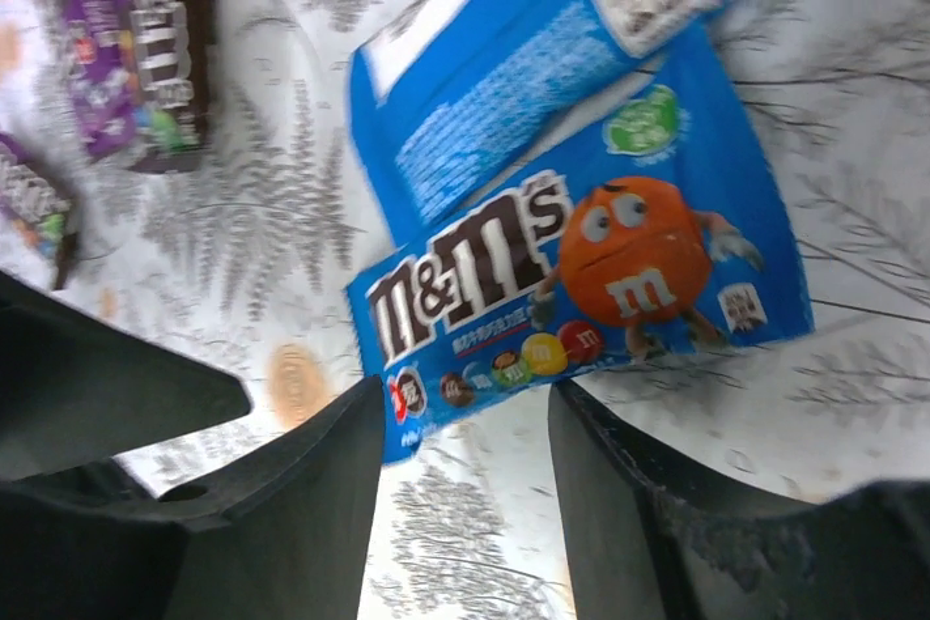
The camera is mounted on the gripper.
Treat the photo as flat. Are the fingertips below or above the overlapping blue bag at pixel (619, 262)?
In the photo, the fingertips are below the overlapping blue bag at pixel (619, 262).
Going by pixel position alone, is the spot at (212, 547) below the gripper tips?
Yes.
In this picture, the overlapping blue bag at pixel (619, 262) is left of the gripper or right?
It's right for the overlapping blue bag at pixel (619, 262).
